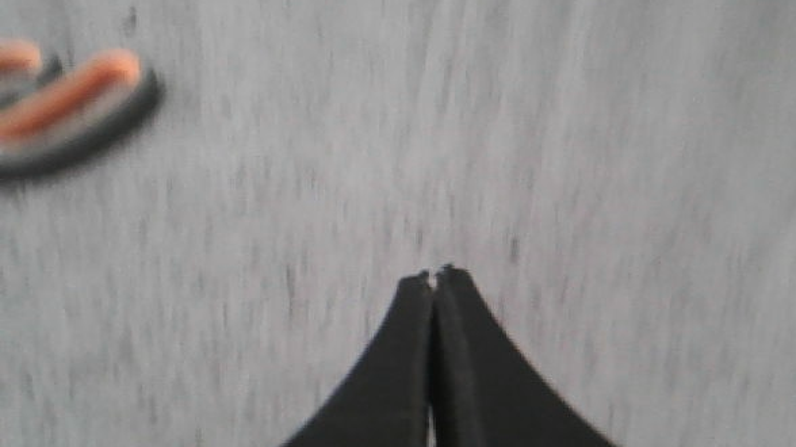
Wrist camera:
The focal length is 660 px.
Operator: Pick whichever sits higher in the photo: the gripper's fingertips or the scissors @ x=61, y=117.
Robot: the scissors @ x=61, y=117
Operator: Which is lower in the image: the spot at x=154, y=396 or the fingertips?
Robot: the spot at x=154, y=396
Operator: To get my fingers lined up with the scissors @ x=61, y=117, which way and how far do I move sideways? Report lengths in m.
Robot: left 0.139
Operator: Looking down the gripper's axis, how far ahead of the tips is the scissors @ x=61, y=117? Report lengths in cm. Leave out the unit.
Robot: 13.9
